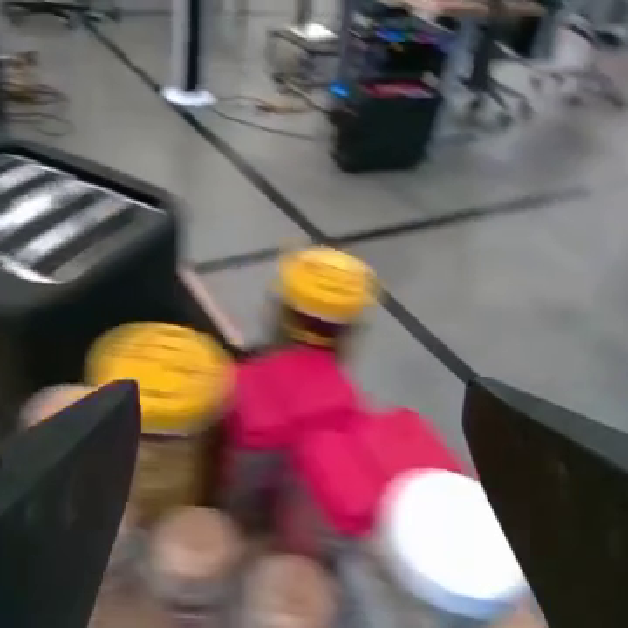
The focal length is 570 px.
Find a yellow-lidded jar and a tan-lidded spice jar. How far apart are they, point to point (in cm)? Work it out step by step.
Yellow-lidded jar: at (159, 354), depth ≈ 22.8 cm
Tan-lidded spice jar: at (194, 557), depth ≈ 21.1 cm
Offset in the image plane ≈ 7.6 cm
Depth offset = 22.8 - 21.1 = 1.7 cm
Distance = sqrt(offset in the image plane^2 + depth offset^2) = sqrt(7.6^2 + 1.7^2) = 7.8 cm
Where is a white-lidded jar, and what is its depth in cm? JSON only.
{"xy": [447, 555], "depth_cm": 17.4}
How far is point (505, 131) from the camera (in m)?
3.36
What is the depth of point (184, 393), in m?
0.22
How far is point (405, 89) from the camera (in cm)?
262.6
